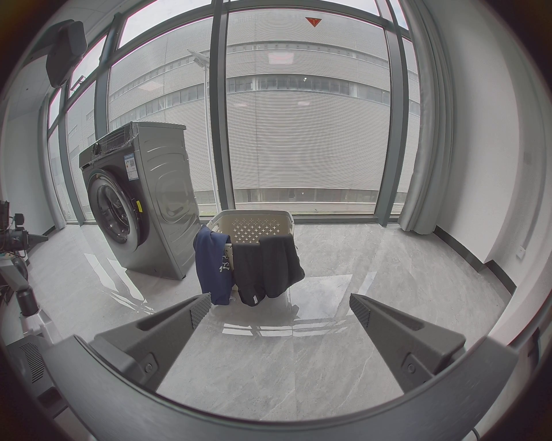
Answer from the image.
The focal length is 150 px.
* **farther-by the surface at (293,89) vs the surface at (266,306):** 28 centimeters
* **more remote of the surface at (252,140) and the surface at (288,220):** the surface at (252,140)
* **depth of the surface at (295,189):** 130 centimeters
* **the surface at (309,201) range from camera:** 136 centimeters
